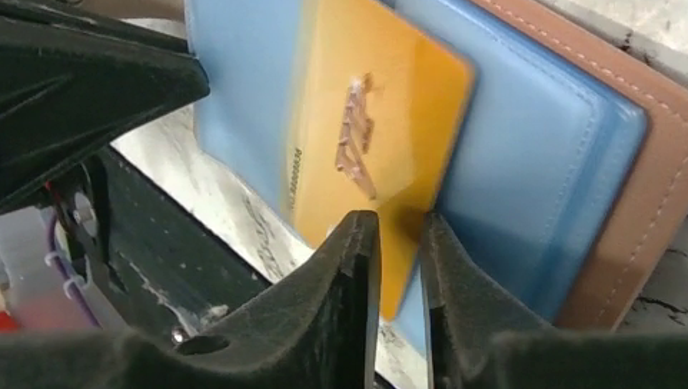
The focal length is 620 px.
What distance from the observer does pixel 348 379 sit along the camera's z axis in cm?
9.6

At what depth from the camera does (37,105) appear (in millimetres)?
182

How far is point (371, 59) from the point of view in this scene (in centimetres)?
14.0

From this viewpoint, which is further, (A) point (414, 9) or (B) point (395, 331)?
(B) point (395, 331)

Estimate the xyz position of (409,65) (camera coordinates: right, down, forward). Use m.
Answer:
(0.014, -0.028, 0.132)

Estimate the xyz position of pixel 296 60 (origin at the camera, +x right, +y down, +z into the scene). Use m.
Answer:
(-0.012, -0.035, 0.162)

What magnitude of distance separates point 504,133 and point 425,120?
0.020m

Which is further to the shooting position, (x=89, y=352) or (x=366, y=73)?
(x=366, y=73)

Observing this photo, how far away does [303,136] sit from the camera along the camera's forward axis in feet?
0.565

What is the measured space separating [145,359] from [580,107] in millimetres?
89

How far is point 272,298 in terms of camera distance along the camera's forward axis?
0.096m

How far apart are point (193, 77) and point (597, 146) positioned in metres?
0.126

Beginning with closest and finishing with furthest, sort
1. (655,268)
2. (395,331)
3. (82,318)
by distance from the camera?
1. (655,268)
2. (395,331)
3. (82,318)

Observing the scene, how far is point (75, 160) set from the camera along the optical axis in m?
0.195

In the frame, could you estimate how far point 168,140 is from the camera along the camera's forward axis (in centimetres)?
28.0

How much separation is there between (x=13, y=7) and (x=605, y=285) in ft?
0.537

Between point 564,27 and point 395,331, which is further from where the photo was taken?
point 395,331

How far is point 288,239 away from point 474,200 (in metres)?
0.106

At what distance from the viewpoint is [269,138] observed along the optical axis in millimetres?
186

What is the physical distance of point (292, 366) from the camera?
6.3 cm

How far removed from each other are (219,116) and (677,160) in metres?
0.143

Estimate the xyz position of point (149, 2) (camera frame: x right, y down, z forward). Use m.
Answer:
(-0.065, -0.065, 0.213)

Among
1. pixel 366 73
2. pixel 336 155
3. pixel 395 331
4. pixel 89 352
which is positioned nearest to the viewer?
pixel 89 352
